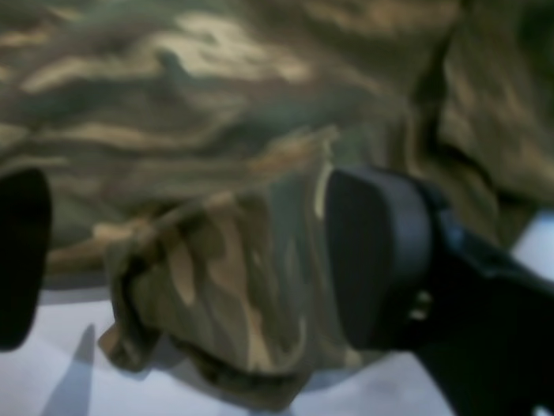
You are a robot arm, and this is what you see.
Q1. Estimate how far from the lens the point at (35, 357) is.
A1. 204 mm.

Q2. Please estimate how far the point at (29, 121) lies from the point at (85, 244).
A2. 66 mm.

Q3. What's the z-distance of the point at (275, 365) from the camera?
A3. 195 mm.

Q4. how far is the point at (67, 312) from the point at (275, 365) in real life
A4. 111 mm.

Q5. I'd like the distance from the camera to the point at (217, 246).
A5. 195 mm.

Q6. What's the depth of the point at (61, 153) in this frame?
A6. 196 mm.

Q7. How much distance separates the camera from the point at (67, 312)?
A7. 210 mm.

